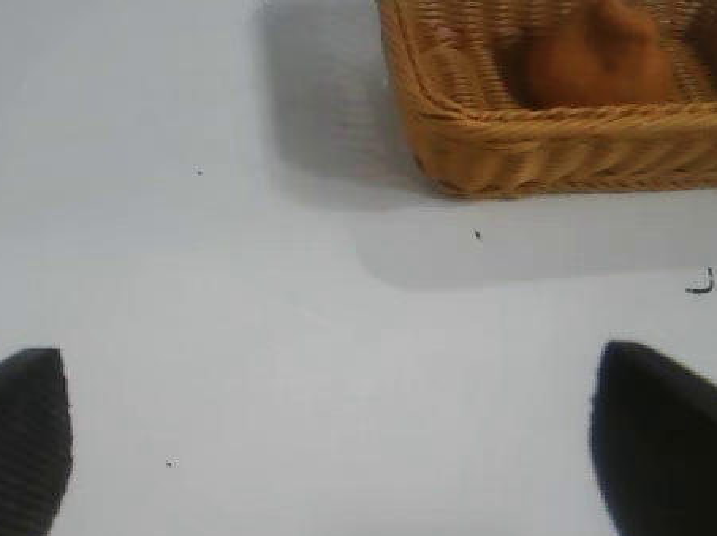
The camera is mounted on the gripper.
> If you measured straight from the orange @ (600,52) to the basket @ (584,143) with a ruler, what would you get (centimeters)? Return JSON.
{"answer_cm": 8.2}
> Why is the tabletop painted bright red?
It isn't red; it's whitish.
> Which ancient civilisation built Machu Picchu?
Machu Picchu was built by the Inca in the 15th century.
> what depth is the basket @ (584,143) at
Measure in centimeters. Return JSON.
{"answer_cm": 41.8}
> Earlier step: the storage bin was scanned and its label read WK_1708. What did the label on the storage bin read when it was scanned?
The storage bin's label read WK_1708.
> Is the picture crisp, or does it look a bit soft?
It looks a bit soft and blurry, especially around the dark shapes at the lower edges.
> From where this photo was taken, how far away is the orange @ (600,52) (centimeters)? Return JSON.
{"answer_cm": 46.9}
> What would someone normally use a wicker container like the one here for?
Holding or carrying things
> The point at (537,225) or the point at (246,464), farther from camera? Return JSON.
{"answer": "point at (537,225)"}
